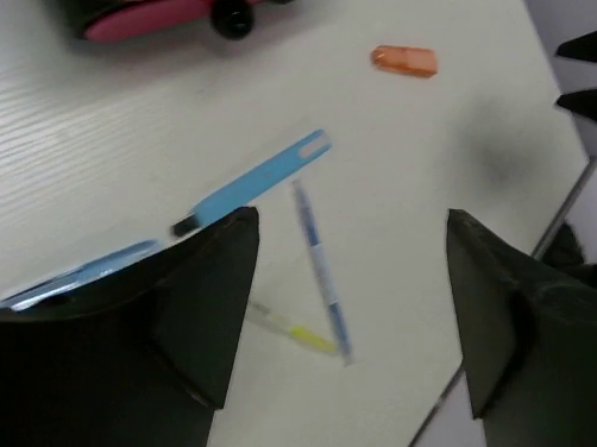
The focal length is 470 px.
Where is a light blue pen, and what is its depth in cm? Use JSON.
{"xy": [321, 268], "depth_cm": 36.9}
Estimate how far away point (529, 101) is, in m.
0.641
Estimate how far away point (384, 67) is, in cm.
45.4
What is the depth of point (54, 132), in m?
0.265
